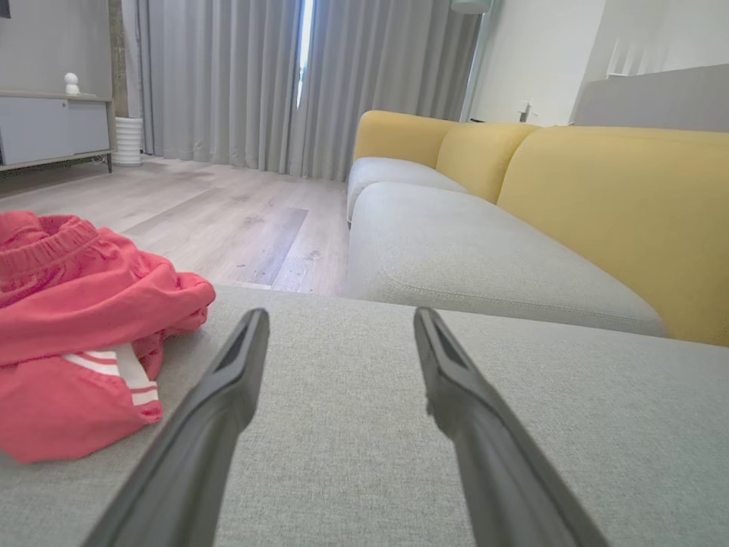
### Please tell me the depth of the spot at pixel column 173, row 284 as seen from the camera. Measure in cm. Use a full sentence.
The distance between the lens and the spot at pixel column 173, row 284 is 28.9 centimeters.

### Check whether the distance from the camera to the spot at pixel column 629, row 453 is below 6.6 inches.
No.

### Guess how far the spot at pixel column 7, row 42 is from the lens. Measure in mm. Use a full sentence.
Along the camera's viewing axis, the spot at pixel column 7, row 42 is 1908 millimeters out.

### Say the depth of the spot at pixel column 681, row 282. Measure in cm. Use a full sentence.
The spot at pixel column 681, row 282 lies at roughly 73.6 centimeters from the camera.

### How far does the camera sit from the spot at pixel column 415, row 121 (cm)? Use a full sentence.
Looking through the camera, the spot at pixel column 415, row 121 is about 272.3 centimeters away.

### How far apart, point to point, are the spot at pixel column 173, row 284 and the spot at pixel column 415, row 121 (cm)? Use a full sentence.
The vector from the spot at pixel column 173, row 284 to the spot at pixel column 415, row 121 has a length of 271.5 centimeters.

